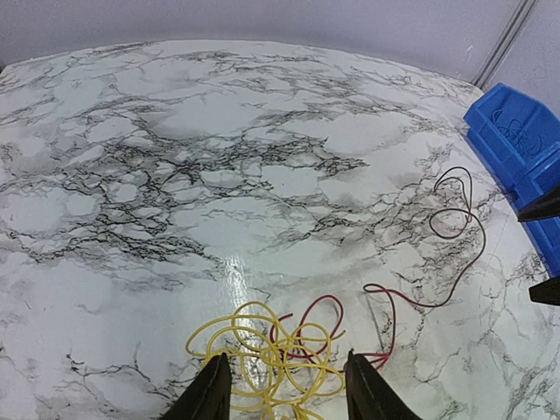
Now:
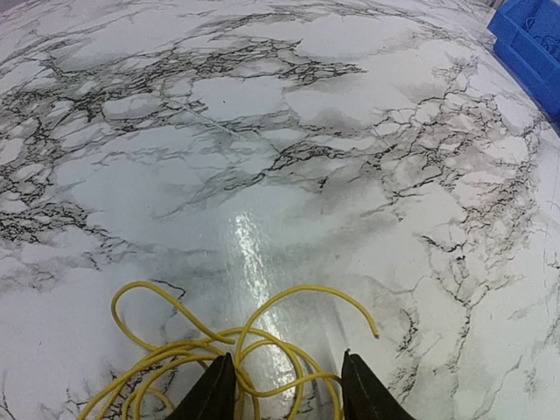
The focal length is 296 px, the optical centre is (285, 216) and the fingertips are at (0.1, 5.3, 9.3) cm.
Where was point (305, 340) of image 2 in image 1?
[332, 323]
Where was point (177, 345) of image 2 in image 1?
[266, 323]
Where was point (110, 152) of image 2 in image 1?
[213, 209]
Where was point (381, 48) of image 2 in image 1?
[380, 144]
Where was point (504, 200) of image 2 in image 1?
[453, 253]
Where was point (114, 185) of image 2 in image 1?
[220, 231]
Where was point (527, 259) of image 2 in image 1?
[466, 290]
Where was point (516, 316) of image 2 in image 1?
[456, 323]
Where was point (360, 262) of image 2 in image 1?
[361, 284]
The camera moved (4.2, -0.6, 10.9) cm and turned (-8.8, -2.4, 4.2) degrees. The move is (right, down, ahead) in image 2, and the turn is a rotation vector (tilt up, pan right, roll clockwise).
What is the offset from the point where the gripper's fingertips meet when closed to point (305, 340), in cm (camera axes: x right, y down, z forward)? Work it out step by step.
In image 1: (332, 323)
Lens distortion: small
Corrected for the turn = (332, 323) rotated by (8.8, 2.4, -4.2) degrees = (348, 271)
Shift in y = 271 - 340 = -69 px
Pixels from centre = 271 - 216 = 55 px
Depth = (focal length * move down - pixels from centre * move ahead) / shift = (296 * (-0.6) - 55 * 10.9) / (-69) = (-177.6 - 599.5) / (-69) = -777.1 / (-69) = 11.3 cm
Right of the camera: about 0.8 cm
Down from the camera: about 5.1 cm
From the fingertips = (right, down, depth) - fingertips = (0.8, 5.1, 11.3) - (0.1, 5.3, 9.3) = (0.7, -0.2, 2.0) cm
Between the fingers? no
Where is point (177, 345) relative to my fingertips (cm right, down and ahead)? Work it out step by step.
In image 1: (266, 323)
Lens distortion: too large to triangulate
Estimated depth: about 10.3 cm
Right of the camera: about -4.2 cm
Down from the camera: about 5.0 cm
From the fingertips = (right, down, depth) - fingertips = (-4.2, 5.0, 10.3) - (0.1, 5.3, 9.3) = (-4.3, -0.3, 1.0) cm
Between the fingers? maybe
